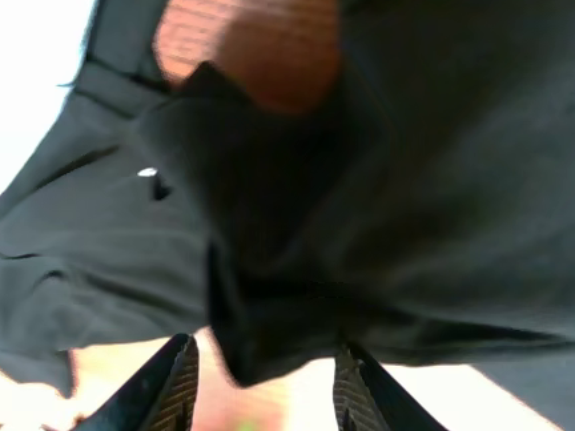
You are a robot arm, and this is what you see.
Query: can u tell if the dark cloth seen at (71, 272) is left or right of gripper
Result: Left.
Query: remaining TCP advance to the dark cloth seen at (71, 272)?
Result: 5.4 inches.
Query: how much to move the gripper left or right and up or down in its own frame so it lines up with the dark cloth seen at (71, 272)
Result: 4.5 inches to the left, 2.9 inches down.
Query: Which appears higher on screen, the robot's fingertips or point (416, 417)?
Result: The robot's fingertips.
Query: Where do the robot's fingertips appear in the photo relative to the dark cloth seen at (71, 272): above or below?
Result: Below.
